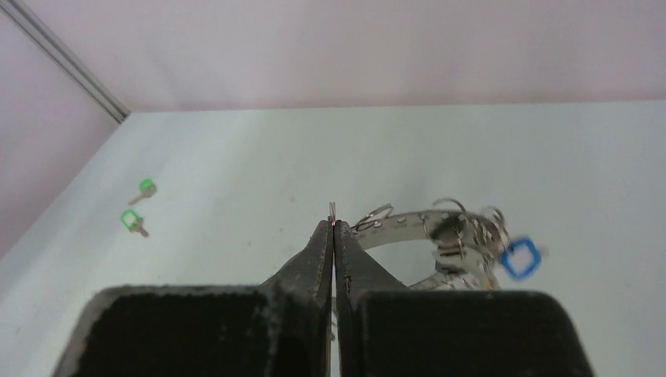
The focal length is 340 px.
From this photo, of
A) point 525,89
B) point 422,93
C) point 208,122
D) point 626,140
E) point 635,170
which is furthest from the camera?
point 208,122

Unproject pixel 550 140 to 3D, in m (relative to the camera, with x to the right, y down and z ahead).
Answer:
(0.270, -0.063, 0.422)

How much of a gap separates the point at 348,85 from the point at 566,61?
0.974 feet

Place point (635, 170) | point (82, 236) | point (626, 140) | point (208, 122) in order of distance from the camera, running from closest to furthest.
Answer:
point (635, 170)
point (626, 140)
point (82, 236)
point (208, 122)

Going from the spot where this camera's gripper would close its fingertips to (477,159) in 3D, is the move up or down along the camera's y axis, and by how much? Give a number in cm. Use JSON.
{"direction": "up", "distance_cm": 5.6}

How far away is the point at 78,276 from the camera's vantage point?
0.510 meters

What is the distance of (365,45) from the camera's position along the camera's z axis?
0.479 m

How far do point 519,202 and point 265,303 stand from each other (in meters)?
0.412

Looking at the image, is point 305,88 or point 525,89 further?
point 305,88

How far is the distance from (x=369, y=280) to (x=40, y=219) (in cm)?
78.4

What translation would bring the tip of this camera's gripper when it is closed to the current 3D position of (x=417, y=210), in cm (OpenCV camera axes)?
(10.1, 0.8, 26.6)

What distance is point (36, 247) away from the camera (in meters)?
0.580

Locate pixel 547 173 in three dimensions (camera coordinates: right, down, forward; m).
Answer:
(0.250, -0.019, 0.396)

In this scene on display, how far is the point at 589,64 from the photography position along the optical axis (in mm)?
412

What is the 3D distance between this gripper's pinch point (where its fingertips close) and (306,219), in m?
0.308

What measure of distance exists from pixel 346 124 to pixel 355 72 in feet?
0.264

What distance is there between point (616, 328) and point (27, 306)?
2.422 feet

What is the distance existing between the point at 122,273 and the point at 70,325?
0.088m

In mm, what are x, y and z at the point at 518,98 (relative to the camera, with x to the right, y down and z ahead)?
(258, -129, 473)

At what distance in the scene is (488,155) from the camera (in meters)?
0.435

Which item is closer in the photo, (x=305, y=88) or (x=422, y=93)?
(x=422, y=93)

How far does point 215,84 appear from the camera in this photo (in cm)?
63.5

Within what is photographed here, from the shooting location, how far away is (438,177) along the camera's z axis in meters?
0.436

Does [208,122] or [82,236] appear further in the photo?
[208,122]

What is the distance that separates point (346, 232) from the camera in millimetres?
125

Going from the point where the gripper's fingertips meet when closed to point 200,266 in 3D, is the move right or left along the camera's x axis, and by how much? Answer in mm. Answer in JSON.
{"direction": "left", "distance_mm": 183}

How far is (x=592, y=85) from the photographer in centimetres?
43.1
